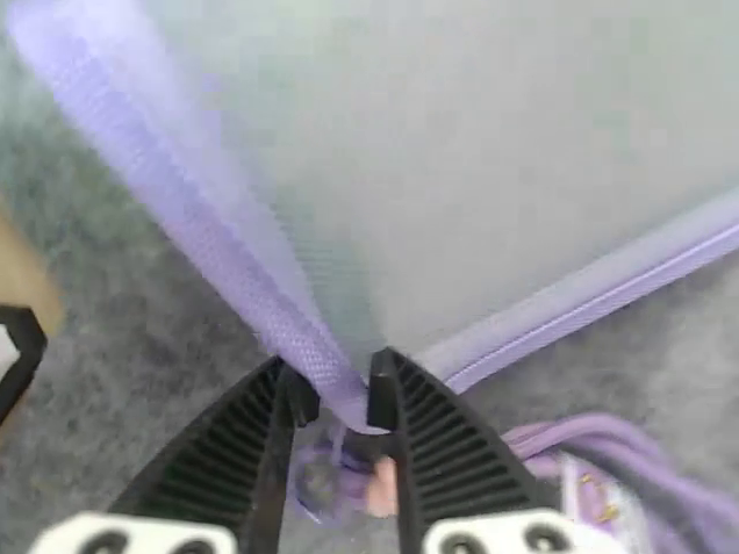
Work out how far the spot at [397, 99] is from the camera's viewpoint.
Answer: 5.3 in
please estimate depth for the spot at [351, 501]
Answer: 6.1 in
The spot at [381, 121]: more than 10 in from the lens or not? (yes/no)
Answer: no
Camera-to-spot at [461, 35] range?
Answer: 5.3 in
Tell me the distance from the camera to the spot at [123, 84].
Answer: 5.1 in
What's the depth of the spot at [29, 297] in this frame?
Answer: 5.8 in
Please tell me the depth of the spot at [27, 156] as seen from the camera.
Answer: 5.6 in
